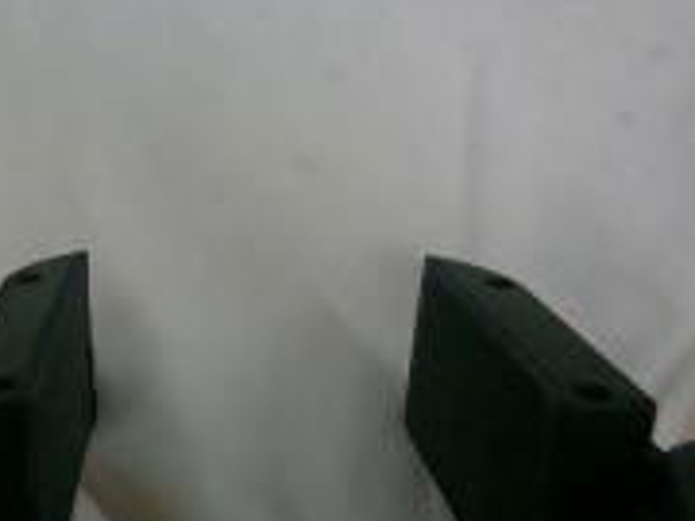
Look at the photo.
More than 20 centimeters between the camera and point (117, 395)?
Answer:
No.
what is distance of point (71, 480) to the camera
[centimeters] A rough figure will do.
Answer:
8 centimeters.
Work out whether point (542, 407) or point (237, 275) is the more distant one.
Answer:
Point (237, 275).
